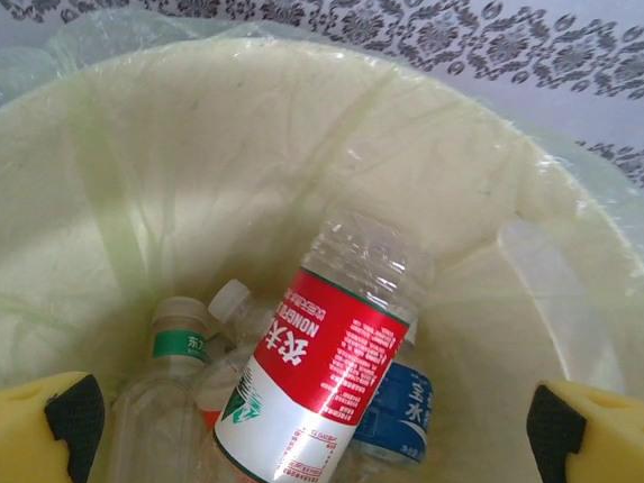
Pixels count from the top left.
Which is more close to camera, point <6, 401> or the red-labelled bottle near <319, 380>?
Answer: point <6, 401>
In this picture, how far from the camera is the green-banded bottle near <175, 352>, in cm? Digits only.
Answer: 30.4
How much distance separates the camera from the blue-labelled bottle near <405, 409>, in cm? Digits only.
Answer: 24.6
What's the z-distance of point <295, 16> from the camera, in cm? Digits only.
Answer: 31.6
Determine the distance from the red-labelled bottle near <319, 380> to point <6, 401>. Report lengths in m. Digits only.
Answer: 0.135
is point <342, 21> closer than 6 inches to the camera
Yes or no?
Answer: No
